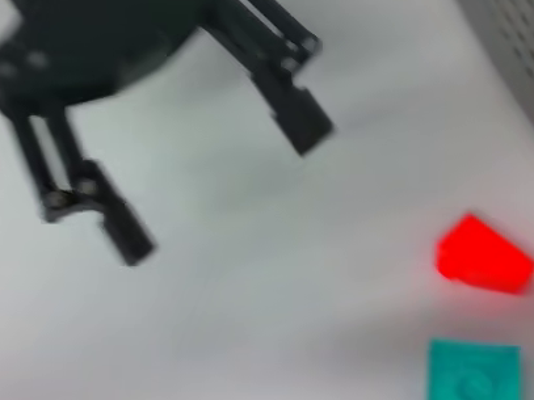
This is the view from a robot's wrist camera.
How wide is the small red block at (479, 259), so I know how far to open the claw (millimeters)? approx. 21 millimeters
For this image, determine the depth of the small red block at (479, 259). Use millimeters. approx. 297 millimeters
